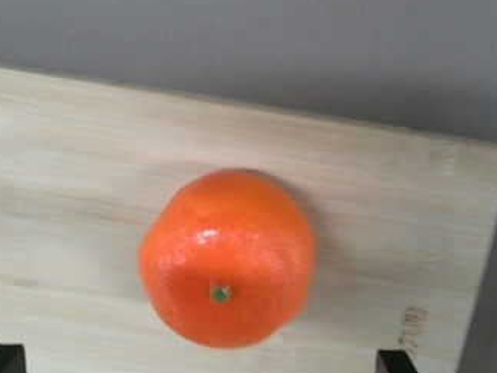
Prompt: Hey, how wide's the orange (mm)? Tell me briefly.
Response: Best guess: 75 mm.

